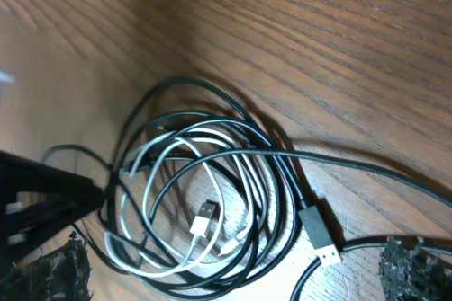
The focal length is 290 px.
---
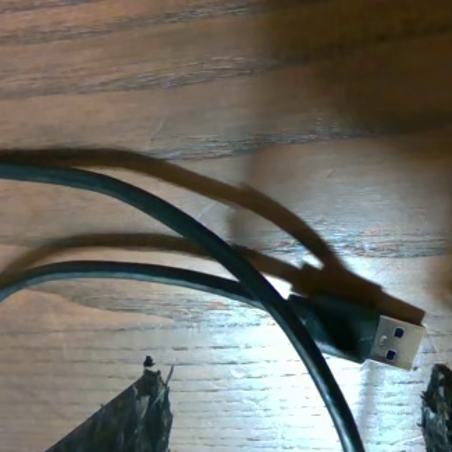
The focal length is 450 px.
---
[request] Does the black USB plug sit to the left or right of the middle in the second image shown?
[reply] right
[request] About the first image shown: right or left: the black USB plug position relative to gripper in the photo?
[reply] right
